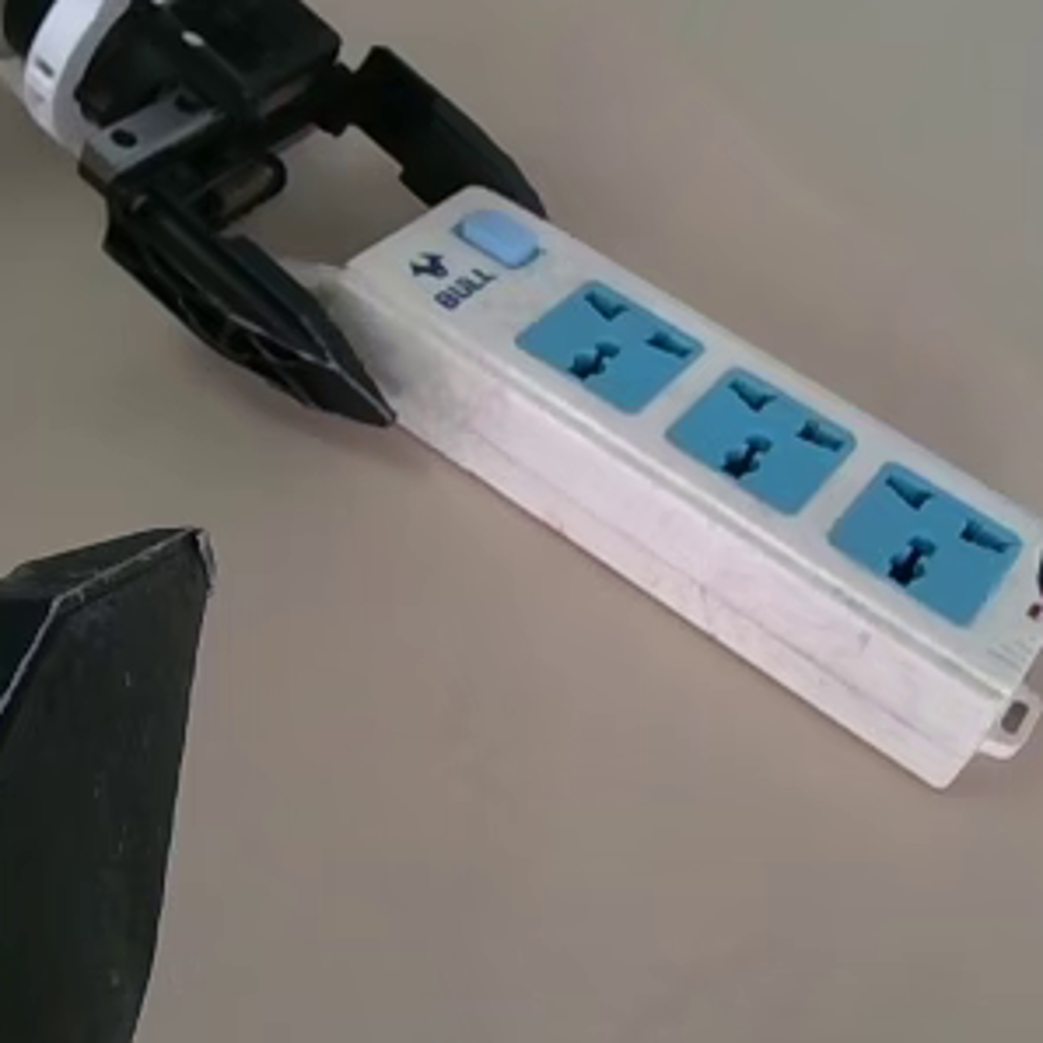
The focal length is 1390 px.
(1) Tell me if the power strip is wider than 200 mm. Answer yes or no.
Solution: no
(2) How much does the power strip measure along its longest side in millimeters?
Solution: 172 mm
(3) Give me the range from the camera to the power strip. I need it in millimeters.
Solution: 291 mm
